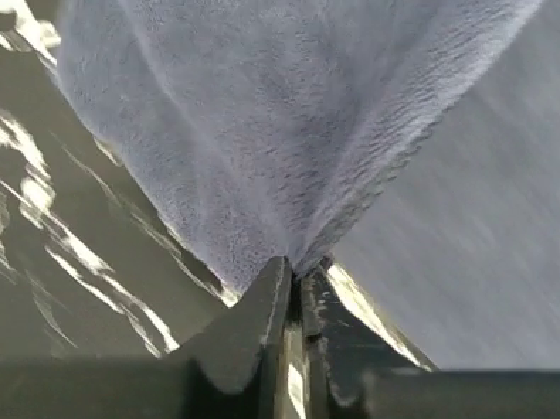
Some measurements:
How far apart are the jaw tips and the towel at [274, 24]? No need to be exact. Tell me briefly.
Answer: Distance from the fingertips to the towel at [274, 24]: 13 cm.
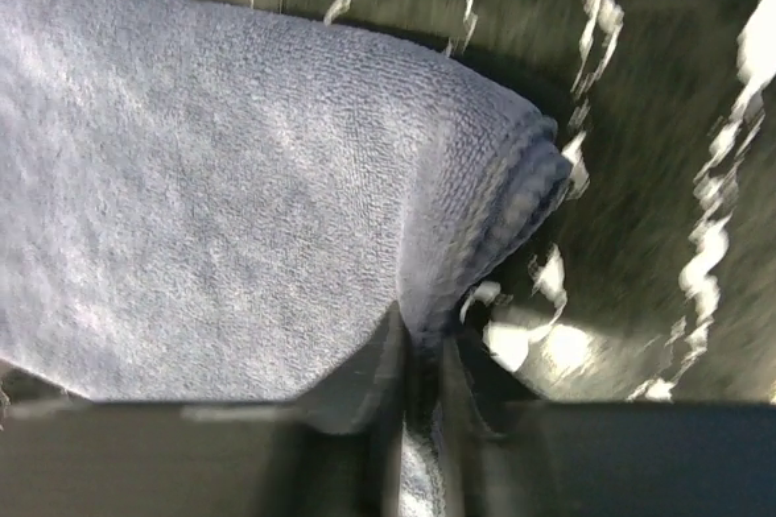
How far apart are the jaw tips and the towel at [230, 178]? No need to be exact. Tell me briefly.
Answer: Distance from the fingertips to the towel: 7 cm.
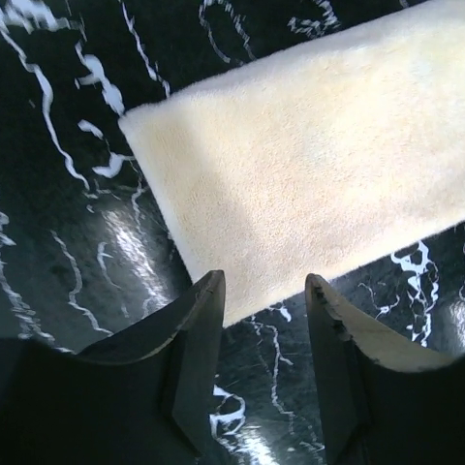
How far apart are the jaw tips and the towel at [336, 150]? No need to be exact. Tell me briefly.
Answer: Distance from the fingertips to the towel: 9 cm.
